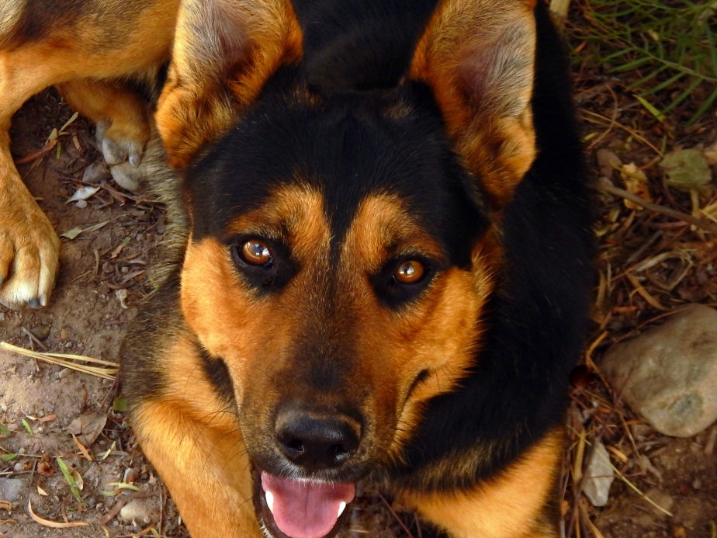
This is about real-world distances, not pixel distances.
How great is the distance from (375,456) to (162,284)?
124 cm

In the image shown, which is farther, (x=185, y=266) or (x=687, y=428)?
(x=687, y=428)

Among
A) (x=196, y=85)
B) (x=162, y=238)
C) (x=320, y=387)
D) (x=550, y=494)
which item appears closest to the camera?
(x=320, y=387)

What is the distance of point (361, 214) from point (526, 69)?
593 millimetres

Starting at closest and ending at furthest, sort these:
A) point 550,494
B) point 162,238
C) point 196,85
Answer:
point 196,85
point 550,494
point 162,238

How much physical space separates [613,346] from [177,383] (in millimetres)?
1834

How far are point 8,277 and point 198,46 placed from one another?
1.60 metres

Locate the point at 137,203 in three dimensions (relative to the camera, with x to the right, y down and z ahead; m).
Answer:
(-0.98, -0.29, 3.98)

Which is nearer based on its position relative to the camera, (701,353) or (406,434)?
(406,434)

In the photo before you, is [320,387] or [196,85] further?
[196,85]

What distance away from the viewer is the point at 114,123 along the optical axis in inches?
159

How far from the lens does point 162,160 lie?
379 centimetres

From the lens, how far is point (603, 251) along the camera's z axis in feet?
13.0

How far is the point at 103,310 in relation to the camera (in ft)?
12.4

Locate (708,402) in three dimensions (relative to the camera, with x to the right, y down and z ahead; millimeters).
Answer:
(1350, 514, 3532)

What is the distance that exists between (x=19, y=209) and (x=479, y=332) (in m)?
2.11

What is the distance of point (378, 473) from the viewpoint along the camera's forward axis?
292 cm

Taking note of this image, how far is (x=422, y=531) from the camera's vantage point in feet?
11.2

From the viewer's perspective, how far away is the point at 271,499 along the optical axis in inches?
104

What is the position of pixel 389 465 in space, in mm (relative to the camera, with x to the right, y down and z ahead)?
(99, 620, 2876)

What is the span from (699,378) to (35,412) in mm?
2601

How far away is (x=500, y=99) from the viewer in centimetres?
253

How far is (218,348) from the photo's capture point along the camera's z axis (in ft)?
8.42
